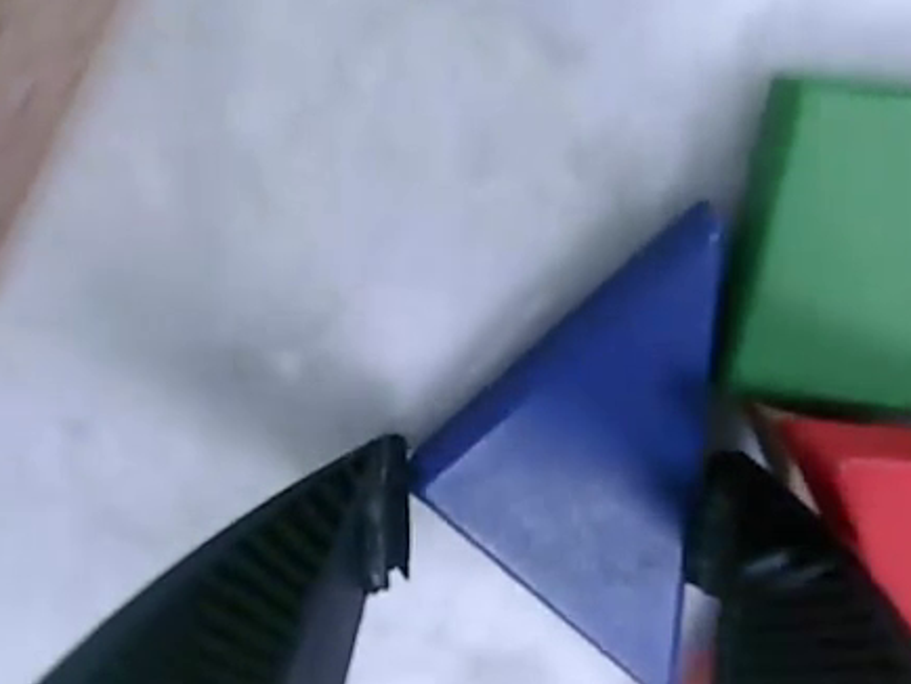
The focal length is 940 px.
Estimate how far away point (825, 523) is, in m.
0.099
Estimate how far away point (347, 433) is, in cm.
11.5
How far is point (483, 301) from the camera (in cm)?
10.8
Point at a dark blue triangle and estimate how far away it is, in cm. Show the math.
Location: (571, 452)
Opposite edges: (445, 424), (699, 455)
Size in the image = √((699 − 445)² + (455 − 424)²) = 256 px
Actual size ≈ 2.9 cm
Distance = focal length × actual size ÷ size in the image = 940 × 2.9 ÷ 256 = 10.6 cm
